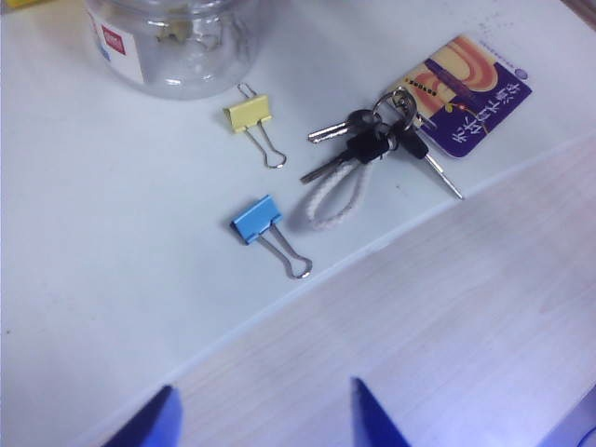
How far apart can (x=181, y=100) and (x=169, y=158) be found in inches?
1.69

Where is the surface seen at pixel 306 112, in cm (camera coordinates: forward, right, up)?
(27.4, 0.1, 7.3)

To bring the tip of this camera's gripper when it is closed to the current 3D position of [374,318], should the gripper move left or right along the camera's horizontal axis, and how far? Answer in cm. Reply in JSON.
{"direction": "right", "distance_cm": 5.6}

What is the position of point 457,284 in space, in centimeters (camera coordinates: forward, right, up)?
(30.7, 11.0, -4.3)

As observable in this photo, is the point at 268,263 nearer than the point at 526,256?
Yes

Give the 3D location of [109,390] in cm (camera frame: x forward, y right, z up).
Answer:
(18.9, -8.7, -7.4)

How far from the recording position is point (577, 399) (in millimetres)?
288

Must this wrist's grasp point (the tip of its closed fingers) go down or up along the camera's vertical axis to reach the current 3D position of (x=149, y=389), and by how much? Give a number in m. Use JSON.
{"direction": "down", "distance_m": 0.037}

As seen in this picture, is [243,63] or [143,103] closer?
[143,103]

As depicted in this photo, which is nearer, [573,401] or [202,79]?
[202,79]

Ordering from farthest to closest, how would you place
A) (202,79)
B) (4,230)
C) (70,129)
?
(202,79)
(70,129)
(4,230)

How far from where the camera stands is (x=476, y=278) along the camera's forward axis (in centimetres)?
31.2

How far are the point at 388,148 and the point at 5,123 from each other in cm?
21.8

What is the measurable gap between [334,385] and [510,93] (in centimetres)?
23.7

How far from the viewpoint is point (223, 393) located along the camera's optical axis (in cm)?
25.0

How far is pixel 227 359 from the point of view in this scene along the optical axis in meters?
0.259

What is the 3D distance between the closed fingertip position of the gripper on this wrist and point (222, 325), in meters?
0.119

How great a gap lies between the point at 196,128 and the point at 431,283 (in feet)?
0.629

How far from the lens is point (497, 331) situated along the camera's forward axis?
0.297 m

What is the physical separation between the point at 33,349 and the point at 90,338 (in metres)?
0.024

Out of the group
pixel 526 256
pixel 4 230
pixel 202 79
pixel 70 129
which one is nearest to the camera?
pixel 4 230

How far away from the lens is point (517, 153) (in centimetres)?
28.9

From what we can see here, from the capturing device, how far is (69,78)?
0.254 metres

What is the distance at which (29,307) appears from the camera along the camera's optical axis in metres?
0.198

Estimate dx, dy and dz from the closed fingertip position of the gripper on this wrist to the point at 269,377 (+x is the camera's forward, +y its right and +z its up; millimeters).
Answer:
(164, -13, -55)

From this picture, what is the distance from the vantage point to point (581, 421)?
28.4cm

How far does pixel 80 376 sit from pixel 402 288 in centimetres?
20.2
